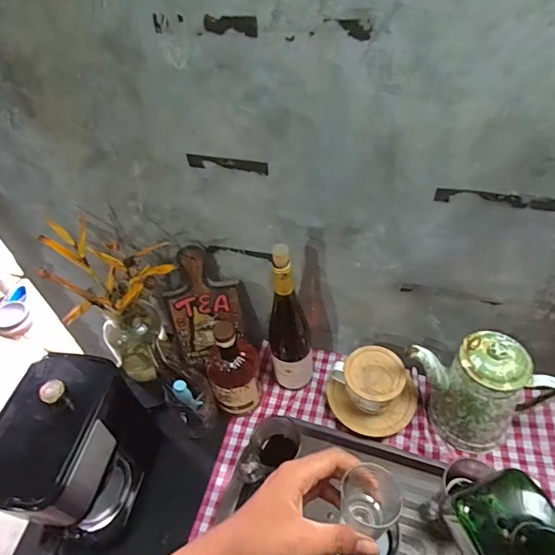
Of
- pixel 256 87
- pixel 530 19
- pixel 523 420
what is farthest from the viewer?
pixel 523 420

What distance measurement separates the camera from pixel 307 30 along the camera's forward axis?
17.15 inches

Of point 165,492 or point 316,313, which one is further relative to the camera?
point 316,313

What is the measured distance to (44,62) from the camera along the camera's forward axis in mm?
551

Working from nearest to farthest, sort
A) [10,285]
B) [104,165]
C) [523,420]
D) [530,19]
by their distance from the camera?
1. [530,19]
2. [104,165]
3. [523,420]
4. [10,285]

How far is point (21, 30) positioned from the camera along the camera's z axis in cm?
51.7

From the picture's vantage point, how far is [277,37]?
0.448 meters

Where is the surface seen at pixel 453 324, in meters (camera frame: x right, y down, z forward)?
(0.293, 0.076, 0.732)

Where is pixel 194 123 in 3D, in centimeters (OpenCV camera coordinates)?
(-11.0, -20.5, 55.7)

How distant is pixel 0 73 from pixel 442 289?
2.318ft

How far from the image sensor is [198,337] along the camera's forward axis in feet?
2.706

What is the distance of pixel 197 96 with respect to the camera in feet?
1.734

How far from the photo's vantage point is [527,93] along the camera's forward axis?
0.431 metres

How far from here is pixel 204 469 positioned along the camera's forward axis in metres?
0.735

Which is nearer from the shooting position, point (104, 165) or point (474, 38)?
point (474, 38)

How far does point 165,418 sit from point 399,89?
662 millimetres

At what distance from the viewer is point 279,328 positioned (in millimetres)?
729

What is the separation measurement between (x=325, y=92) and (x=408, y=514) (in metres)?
0.613

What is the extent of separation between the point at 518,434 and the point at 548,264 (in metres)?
0.329

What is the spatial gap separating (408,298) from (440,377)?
0.425 ft

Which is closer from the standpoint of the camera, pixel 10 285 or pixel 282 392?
pixel 282 392

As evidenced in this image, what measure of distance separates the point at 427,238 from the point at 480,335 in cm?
17.7

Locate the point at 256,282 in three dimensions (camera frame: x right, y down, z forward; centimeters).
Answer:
(-3.7, 0.6, 76.7)
